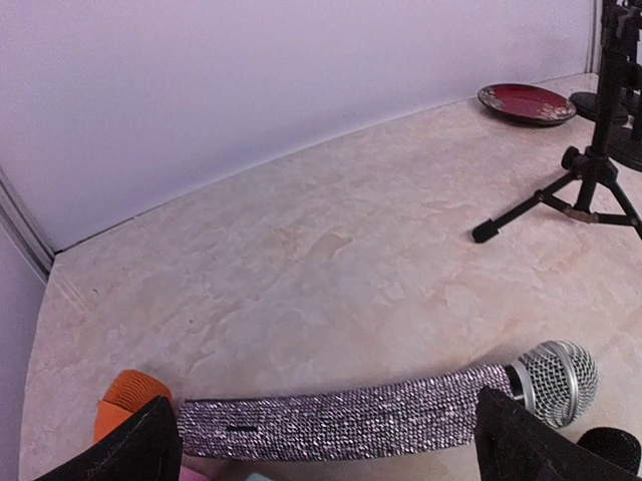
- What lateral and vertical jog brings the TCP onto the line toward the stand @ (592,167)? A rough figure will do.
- 22cm right, then 4cm up
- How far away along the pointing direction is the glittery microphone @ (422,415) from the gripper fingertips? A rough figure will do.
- 4cm
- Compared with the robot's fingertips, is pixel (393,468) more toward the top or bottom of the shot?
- bottom
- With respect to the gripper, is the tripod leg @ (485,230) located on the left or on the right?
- right
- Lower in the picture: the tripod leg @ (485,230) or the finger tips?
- the finger tips
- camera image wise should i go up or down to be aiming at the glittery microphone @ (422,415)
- down
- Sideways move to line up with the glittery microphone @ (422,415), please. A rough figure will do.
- 5cm right
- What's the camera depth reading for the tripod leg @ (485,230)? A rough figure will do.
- 27cm
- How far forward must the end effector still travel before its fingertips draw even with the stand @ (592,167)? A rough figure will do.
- 16cm
